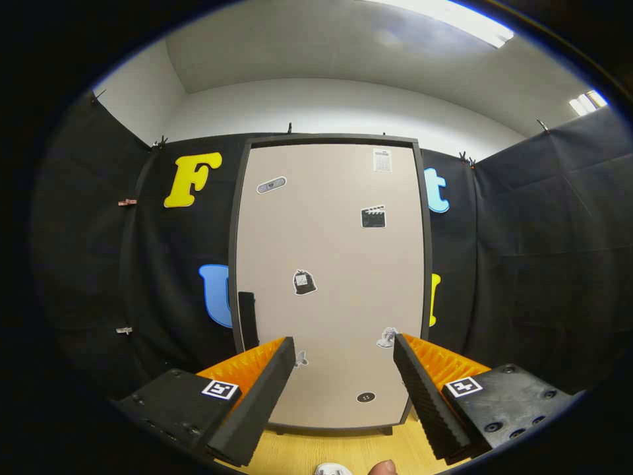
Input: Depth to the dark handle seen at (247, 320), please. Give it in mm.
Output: 364 mm
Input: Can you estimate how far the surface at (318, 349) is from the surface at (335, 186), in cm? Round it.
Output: 35 cm
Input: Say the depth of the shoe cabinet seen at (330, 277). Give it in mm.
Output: 370 mm
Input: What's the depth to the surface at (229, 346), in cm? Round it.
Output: 75 cm
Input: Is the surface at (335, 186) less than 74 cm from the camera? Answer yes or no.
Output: Yes
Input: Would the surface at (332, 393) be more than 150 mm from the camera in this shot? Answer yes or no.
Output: Yes
